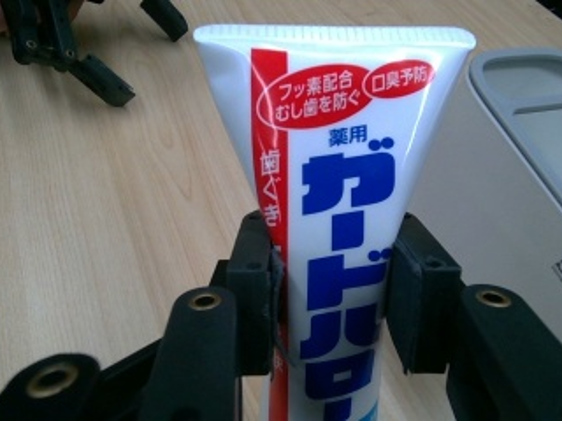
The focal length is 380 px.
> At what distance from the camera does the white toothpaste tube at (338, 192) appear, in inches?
Close to 3.0 in.
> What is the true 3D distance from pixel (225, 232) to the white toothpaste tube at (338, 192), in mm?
Roughly 179 mm.
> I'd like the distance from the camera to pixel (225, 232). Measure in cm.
Roughly 24.9 cm from the viewpoint.
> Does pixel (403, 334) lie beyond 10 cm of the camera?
no
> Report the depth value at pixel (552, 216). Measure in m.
It's roughly 0.139 m from the lens.
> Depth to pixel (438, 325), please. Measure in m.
I'd estimate 0.074 m.
